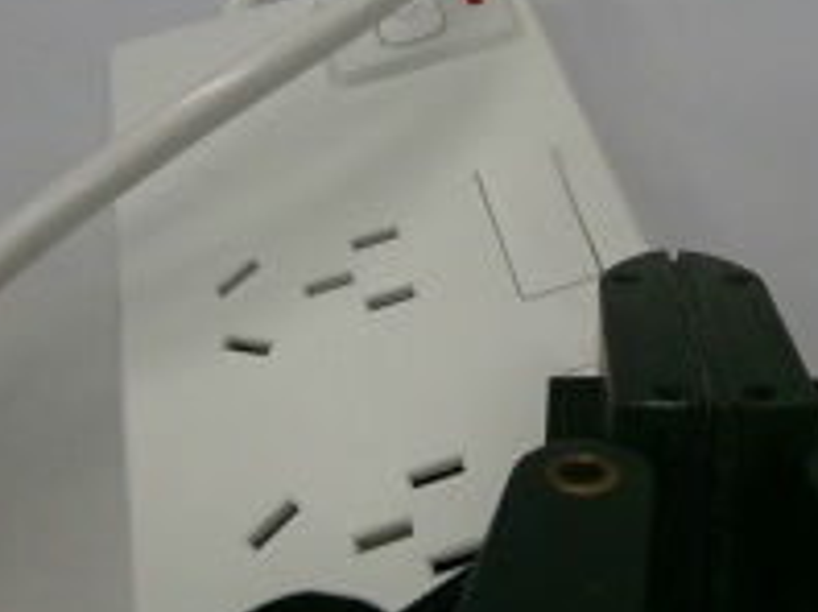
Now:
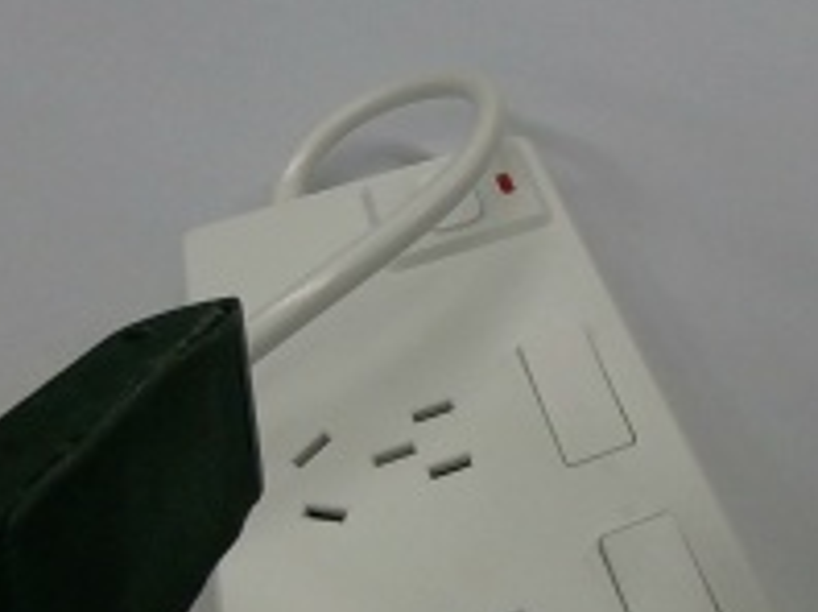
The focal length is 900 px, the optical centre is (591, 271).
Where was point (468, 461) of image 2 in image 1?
[413, 292]
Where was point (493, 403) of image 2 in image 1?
[444, 230]
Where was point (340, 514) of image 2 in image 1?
[265, 348]
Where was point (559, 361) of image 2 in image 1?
[521, 187]
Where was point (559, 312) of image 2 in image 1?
[525, 134]
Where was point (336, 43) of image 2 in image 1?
out of view
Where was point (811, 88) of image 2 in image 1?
out of view
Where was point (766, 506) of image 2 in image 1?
hidden
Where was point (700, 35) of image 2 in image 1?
out of view
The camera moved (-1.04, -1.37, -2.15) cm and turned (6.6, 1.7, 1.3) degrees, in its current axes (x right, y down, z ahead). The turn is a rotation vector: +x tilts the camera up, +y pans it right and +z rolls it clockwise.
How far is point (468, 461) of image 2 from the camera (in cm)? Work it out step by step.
Match in image 1: (413, 292)
Lens distortion: small
Without the rotation = (413, 292) rotated by (-6.6, -1.7, -1.3) degrees = (385, 401)
Disparity in x = 385 - 468 = -83 px
Pixels from centre = 385 - 591 = -206 px
Depth = (focal length * move right - pixels from centre * move ahead) / disparity = (900 * (-1.04) - (-206) * (-2.15)) / (-83) = (-936 - 442.9) / (-83) = -1378.9 / (-83) = 16.6 cm
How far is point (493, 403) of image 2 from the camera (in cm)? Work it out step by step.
Match in image 1: (444, 230)
Lens distortion: small
Without the rotation = (444, 230) rotated by (-6.6, -1.7, -1.3) degrees = (416, 338)
Disparity in x = 416 - 493 = -77 px
Pixels from centre = 416 - 591 = -175 px
Depth = (focal length * move right - pixels from centre * move ahead) / disparity = (900 * (-1.04) - (-175) * (-2.15)) / (-77) = (-936 - 376.25) / (-77) = -1312.25 / (-77) = 17.0 cm
